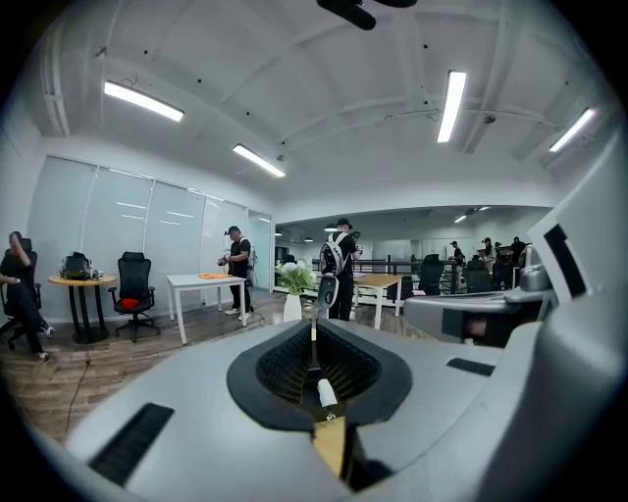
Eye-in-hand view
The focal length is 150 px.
Distance of the spot at (175, 265) from camera < 1 m? Answer yes or no.
=> No
Tell me how far into the scene the spot at (199, 169) sits, measured from the camera. Roughly is fine.
=> 2.4 m
Estimate depth: the spot at (350, 116). Roughly is fine.
=> 2.1 m
Give the depth of the spot at (389, 161) relative to the camera. Roughly is fine.
=> 2.9 m
The spot at (244, 140) — depth? Roughly is fine.
=> 2.5 m
Give me the range from the camera to the spot at (445, 228). Roughly is fine.
=> 3.9 m
